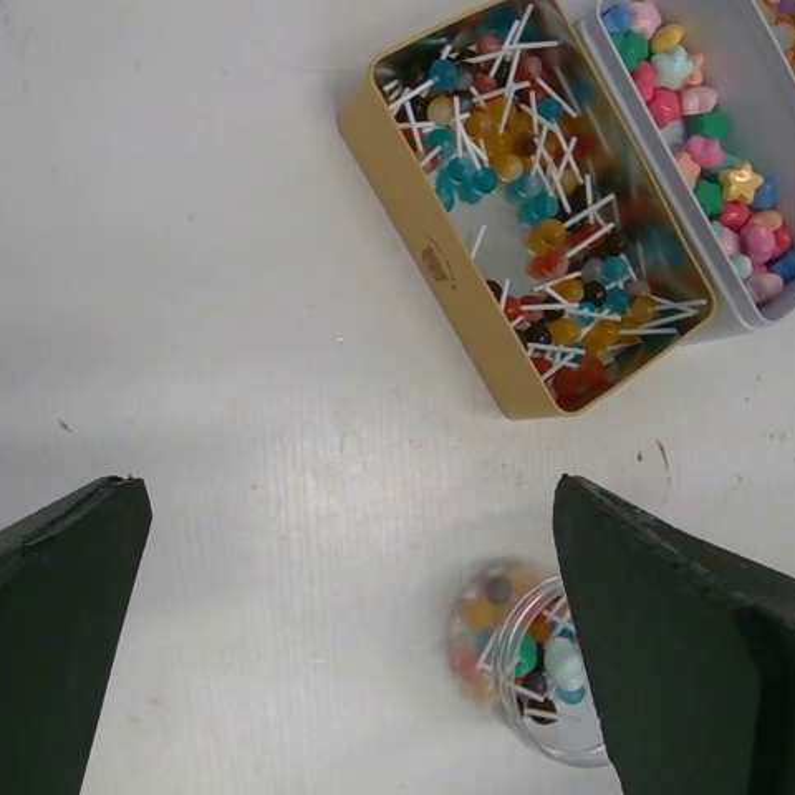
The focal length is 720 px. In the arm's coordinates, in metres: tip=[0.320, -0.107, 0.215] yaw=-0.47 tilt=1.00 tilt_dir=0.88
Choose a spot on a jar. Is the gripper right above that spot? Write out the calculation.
Jar: pixel (510, 621)
Spot straight below the gripper: (215, 477)
Offset right in the image: about 0.121 m
Offset up in the image: about -0.063 m
Image right, in the arm's axes = (cos(yaw), sin(yaw)) = (cos(-0.47), sin(-0.47)) = (0.892, -0.453)
Image up, in the arm's axes = (-sin(yaw), cos(yaw)) = (0.453, 0.892)
Move = offset right * image right + offset up * image up = 0.121 * (0.892, -0.453) + (-0.063) * (0.453, 0.892) = (0.079, -0.111) m
Goal = tip + move = (0.320, -0.107) + (0.079, -0.111) = (0.399, -0.218) m
Length of the move = sqrt(0.079^2 + (-0.111)^2) = 0.136 m
Lined up (within 0.02 m)? 0.136 >= 0.02, so no
